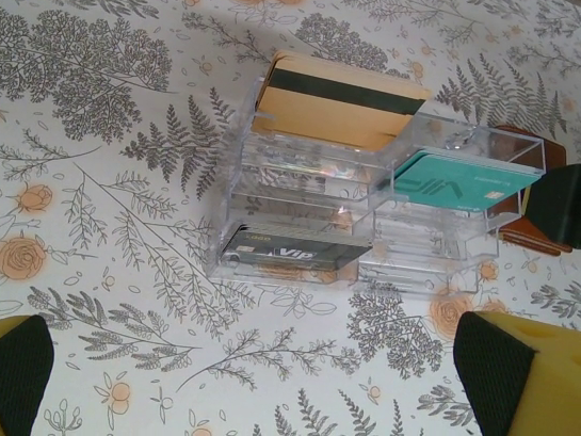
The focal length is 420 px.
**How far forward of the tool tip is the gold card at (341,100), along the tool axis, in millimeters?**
159 millimeters.

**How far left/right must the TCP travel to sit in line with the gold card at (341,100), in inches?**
Right: 2.1 inches.

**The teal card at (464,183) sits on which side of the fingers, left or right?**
Right.

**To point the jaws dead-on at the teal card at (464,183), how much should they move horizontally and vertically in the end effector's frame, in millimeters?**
Right: 141 millimeters / down: 47 millimeters.

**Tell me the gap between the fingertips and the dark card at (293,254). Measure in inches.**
7.3 inches.

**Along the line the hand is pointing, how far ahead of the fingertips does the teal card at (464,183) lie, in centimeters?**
17.1 centimeters.

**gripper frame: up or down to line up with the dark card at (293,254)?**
Down.

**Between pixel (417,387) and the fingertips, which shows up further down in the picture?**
Pixel (417,387).

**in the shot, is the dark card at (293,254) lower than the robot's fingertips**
No.

